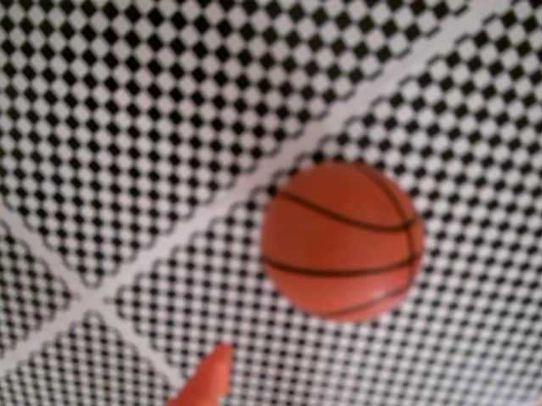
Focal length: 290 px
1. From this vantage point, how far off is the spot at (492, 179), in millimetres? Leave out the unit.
132
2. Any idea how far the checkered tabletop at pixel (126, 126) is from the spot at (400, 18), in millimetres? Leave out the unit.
120
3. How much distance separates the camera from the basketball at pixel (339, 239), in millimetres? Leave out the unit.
84
